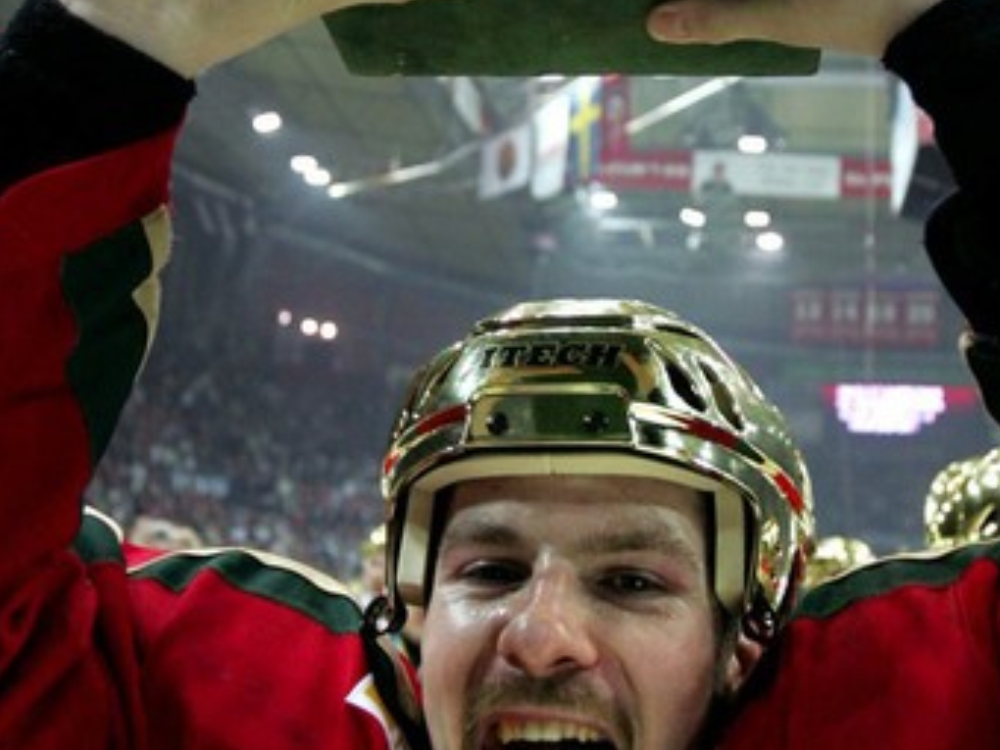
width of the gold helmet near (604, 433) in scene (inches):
8.8
